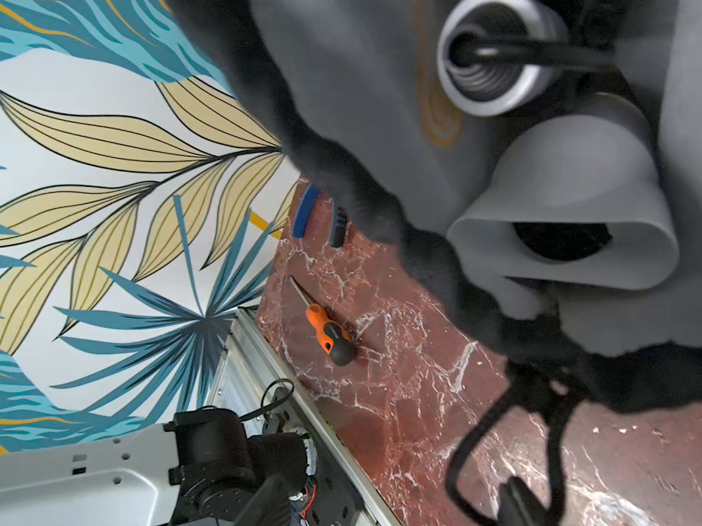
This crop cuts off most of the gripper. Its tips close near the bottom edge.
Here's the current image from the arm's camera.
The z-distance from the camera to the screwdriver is 40.5 cm.
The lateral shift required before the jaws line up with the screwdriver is 6.3 cm to the left.
